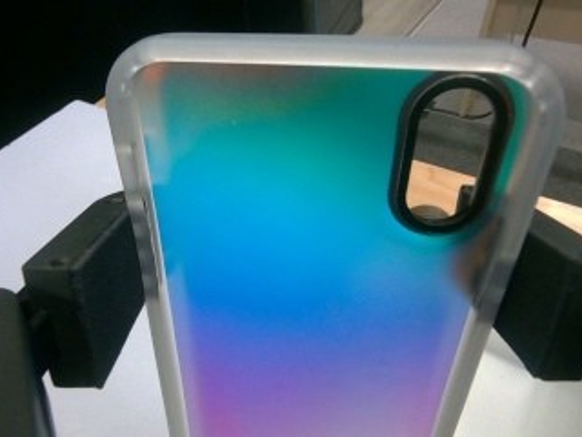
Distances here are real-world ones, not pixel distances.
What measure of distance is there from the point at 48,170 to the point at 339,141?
0.538 m

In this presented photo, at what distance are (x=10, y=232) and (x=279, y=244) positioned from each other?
1.554 ft

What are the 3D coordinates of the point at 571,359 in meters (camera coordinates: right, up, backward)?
(0.051, -0.026, -0.074)

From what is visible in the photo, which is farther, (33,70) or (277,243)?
(33,70)

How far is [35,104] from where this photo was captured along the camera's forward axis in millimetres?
1150

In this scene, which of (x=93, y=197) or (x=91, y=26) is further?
(x=91, y=26)

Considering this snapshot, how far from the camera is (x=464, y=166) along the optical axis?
1.354 m

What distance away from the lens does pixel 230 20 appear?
1.394 meters

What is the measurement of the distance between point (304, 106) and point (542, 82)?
3.8 cm

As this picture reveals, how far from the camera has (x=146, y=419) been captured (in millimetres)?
291

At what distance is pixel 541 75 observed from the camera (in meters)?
0.064

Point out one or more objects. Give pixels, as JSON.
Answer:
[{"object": "phone case", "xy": [317, 264]}]

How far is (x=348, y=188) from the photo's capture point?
0.073 metres

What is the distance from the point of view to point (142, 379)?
0.311 meters

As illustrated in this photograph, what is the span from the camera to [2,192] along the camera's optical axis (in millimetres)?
477

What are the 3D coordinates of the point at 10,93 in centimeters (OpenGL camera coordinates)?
(-79.0, 35.1, -107.0)

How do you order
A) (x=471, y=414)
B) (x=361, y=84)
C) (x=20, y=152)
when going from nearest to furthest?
(x=361, y=84) → (x=471, y=414) → (x=20, y=152)

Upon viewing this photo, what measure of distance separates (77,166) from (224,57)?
510 mm
